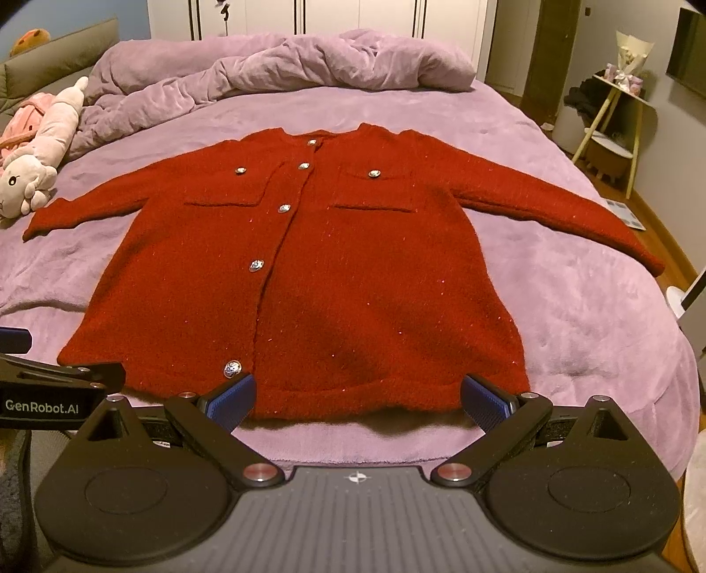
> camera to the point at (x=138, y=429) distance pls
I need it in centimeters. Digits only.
6.1
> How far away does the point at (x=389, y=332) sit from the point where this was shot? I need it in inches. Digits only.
11.4
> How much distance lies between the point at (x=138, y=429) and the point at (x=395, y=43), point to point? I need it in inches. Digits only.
47.6
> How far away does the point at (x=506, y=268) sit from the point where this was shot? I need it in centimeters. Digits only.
35.5
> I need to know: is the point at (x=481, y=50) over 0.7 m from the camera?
yep
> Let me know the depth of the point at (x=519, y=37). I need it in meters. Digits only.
2.564
